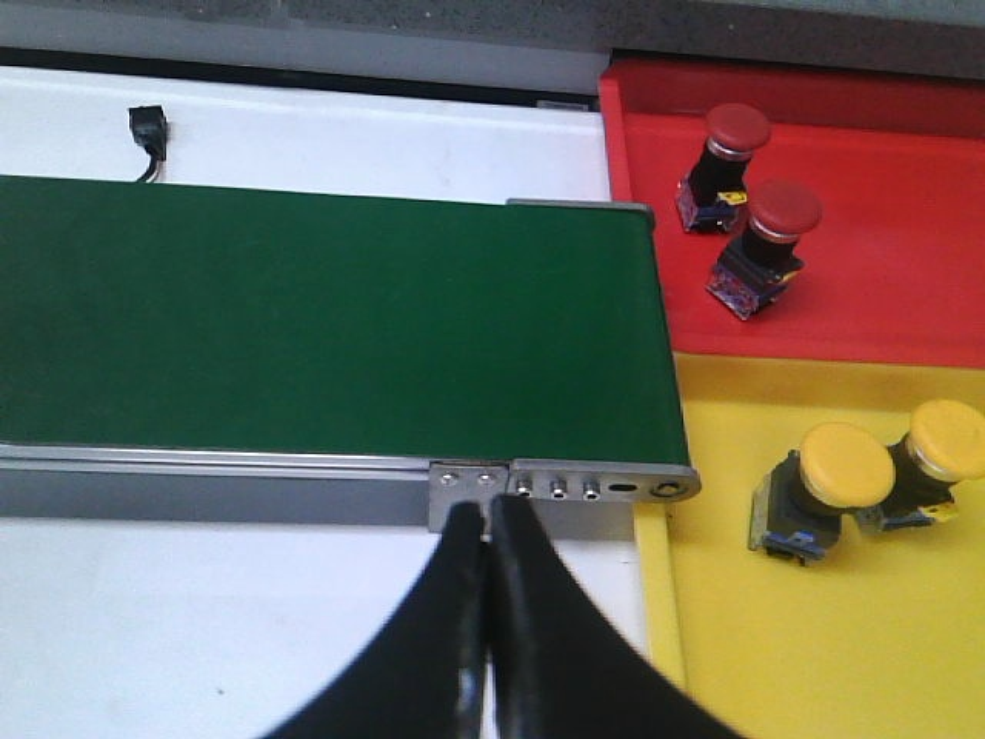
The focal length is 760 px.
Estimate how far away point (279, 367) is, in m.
0.33
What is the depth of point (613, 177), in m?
0.47
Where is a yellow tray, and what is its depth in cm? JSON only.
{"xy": [859, 642], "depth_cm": 34.4}
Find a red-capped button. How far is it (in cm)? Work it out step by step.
Location: (736, 123)
Edge pixels: (707, 127), (770, 127)
Span in the image = 770 − 707 = 63 px
Actual span ≈ 3.5 cm
Depth = focal length × actual span / span in the image = 760 × 3.5 / 63 = 42.2 cm
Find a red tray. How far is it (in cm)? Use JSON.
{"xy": [887, 150], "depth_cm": 54.8}
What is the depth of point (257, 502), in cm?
33.9
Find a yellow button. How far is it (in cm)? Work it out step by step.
Location: (847, 465)
Edge pixels: (801, 464), (893, 464)
Span in the image = 893 − 801 = 92 px
Actual span ≈ 3.7 cm
Depth = focal length × actual span / span in the image = 760 × 3.7 / 92 = 30.6 cm
